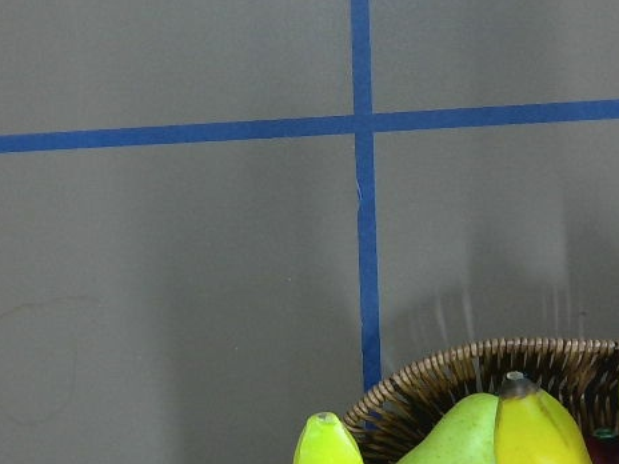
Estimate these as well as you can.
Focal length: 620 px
the surface at [380, 94] distance from viewpoint	33.2 centimeters
the surface at [66, 287] range from camera	35.7 centimeters
the surface at [12, 162] distance to camera	36.1 centimeters
point-to-point distance the surface at [66, 287]–the surface at [158, 311]	5.6 centimeters
the surface at [158, 311] camera depth	34.9 centimeters
estimated 3D distance, the surface at [380, 94] to the surface at [322, 235]	8.3 centimeters
the surface at [12, 162] to the surface at [150, 76] dist	9.5 centimeters
